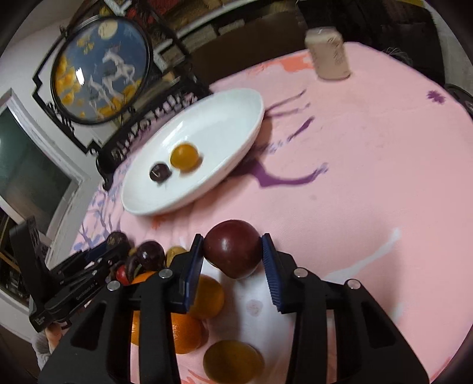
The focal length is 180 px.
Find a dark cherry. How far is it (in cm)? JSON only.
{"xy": [232, 244], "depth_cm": 10.6}
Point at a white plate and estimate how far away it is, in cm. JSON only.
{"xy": [222, 124], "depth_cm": 28.0}
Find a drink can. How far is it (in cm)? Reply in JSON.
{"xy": [334, 61], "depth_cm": 19.7}
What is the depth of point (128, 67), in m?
0.305
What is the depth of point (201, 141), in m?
0.282
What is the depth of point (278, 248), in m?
0.131
